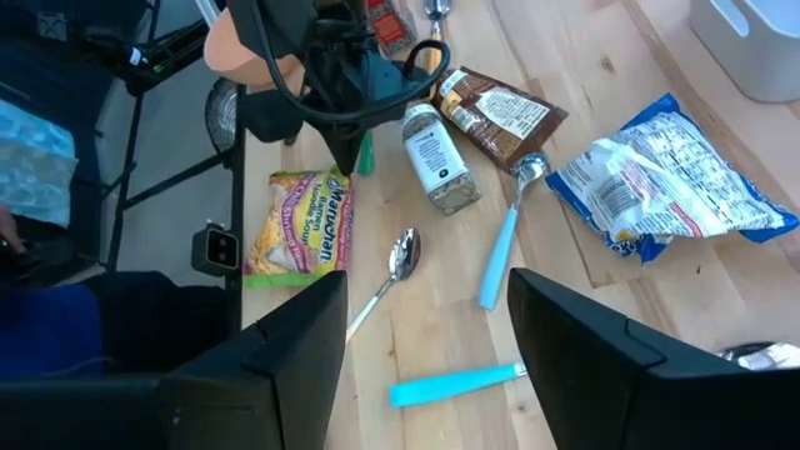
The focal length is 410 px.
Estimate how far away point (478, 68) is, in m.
0.45
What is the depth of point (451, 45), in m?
0.47
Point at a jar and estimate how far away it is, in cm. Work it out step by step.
Position in the image: (443, 173)
Edges: (415, 169), (455, 148)
Span in pixels = sqrt((455 - 415)**2 + (169 - 148)**2) = 45 px
Actual span ~ 4.1 cm
Depth = focal length * actual span / span in pixels = 410 * 4.1 / 45 = 37.4 cm
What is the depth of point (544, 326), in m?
0.09
